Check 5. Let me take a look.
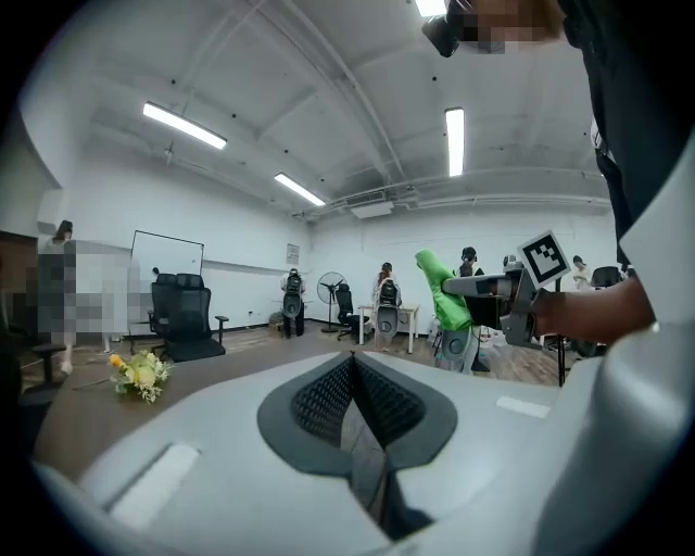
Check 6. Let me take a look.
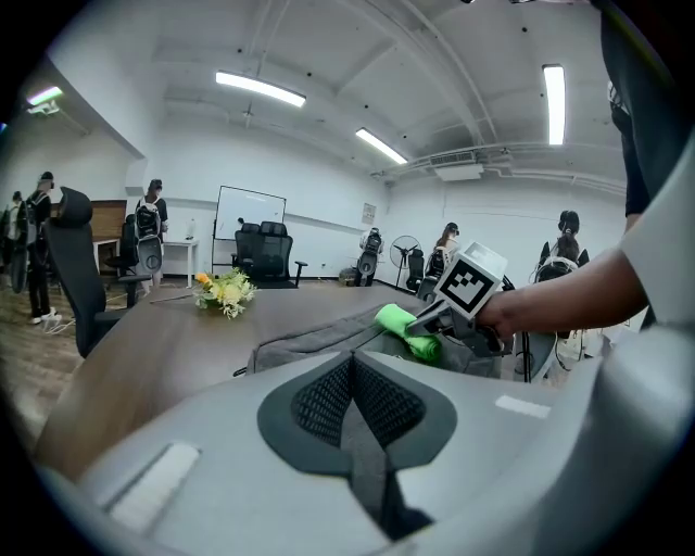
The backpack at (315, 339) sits twenty-eight centimetres from the camera.
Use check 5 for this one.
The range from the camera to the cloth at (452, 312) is twenty-three centimetres.
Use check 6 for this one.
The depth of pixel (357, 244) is four hundred forty-five centimetres.
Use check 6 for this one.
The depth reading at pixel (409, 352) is thirty centimetres.
